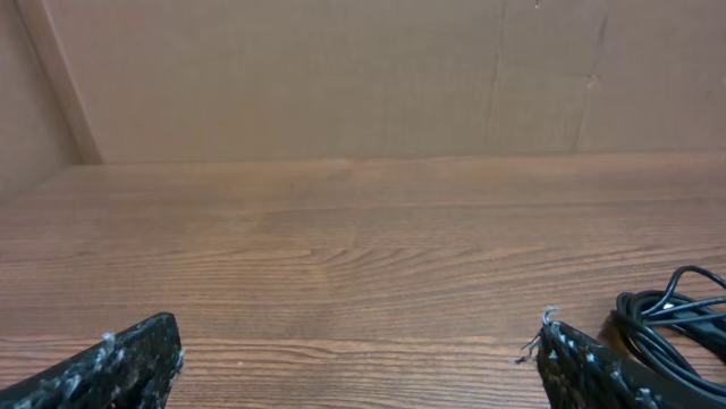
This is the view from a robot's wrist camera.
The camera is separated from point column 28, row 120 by 60 cm.
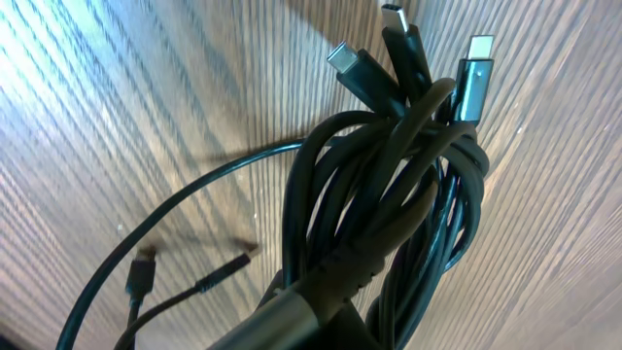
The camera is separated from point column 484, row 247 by 26 cm.
